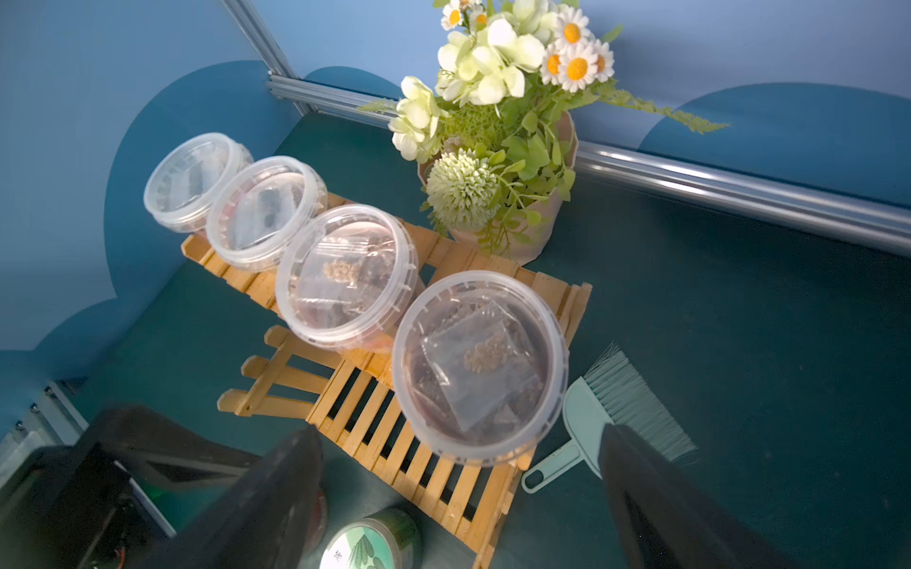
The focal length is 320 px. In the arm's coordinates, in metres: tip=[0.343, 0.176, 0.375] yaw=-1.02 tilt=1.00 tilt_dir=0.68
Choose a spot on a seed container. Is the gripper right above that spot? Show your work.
Seed container: pixel (480, 365)
Going straight down, the gripper lands at: (467, 451)
Error right in the image ≈ 0.005 m
Error up in the image ≈ 0.029 m
Image right, in the arm's axes = (cos(yaw), sin(yaw)) = (cos(-1.02), sin(-1.02)) = (0.523, -0.852)
Image up, in the arm's axes = (-sin(yaw), cos(yaw)) = (0.852, 0.523)
Move = error right · image right + error up · image up = 0.005 · (0.523, -0.852) + 0.029 · (0.852, 0.523) = (0.027, 0.011) m
New position = tip + move = (0.343, 0.176) + (0.027, 0.011) = (0.370, 0.187) m
Distance to move = √(0.027² + 0.011²) = 0.029 m
Lined up (within 0.02 m)? 0.029 ≥ 0.02, so no
